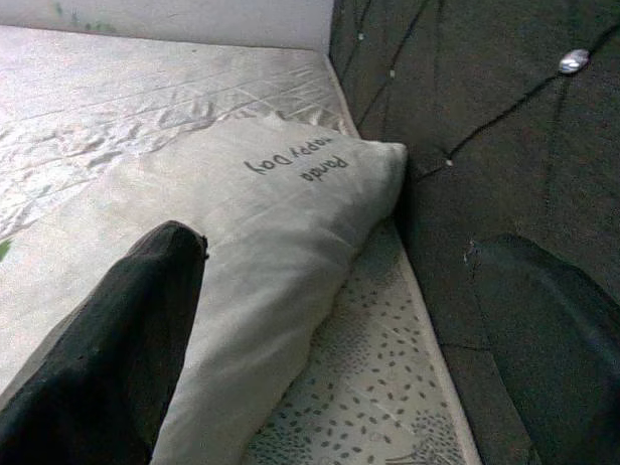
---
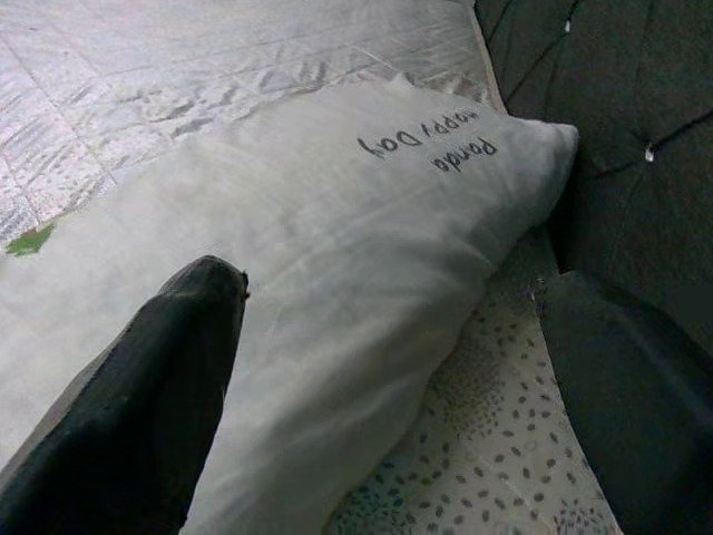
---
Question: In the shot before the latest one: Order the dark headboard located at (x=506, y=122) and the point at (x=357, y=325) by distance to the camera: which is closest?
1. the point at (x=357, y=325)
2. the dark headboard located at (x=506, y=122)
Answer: 2. the dark headboard located at (x=506, y=122)

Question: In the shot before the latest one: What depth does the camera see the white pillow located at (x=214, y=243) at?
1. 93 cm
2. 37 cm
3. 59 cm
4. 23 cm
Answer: 2. 37 cm

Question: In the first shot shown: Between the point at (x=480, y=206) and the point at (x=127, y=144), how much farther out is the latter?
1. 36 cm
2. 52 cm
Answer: 1. 36 cm

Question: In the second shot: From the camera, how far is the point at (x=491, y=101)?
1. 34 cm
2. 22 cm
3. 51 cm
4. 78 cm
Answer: 4. 78 cm

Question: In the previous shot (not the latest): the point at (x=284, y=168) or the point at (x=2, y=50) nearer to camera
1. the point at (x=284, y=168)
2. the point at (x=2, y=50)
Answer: 1. the point at (x=284, y=168)

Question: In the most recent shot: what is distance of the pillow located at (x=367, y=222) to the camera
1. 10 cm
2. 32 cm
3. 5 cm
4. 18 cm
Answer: 2. 32 cm

